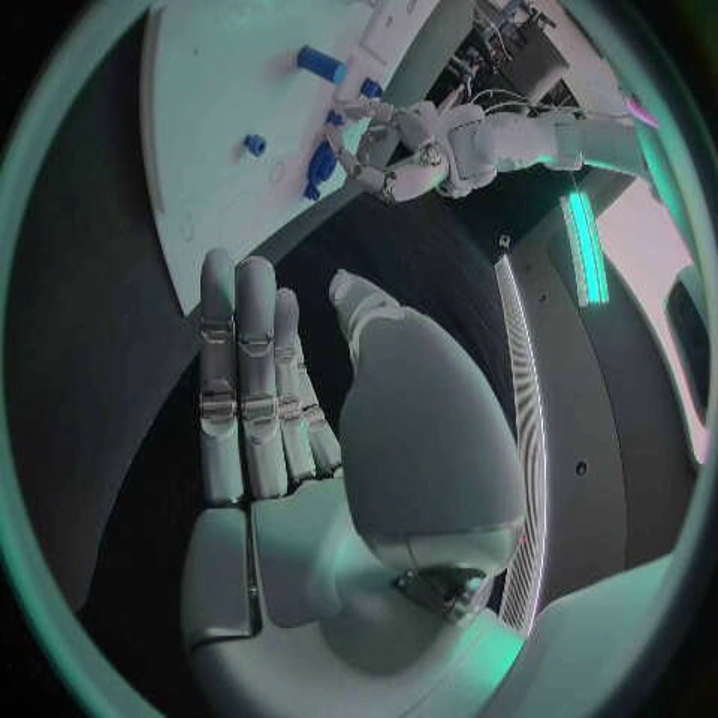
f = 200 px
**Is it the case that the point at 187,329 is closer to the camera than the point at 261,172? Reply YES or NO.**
NO

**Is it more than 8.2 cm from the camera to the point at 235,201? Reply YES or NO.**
YES

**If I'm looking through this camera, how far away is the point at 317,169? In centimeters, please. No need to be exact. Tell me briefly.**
It's 24 cm away.

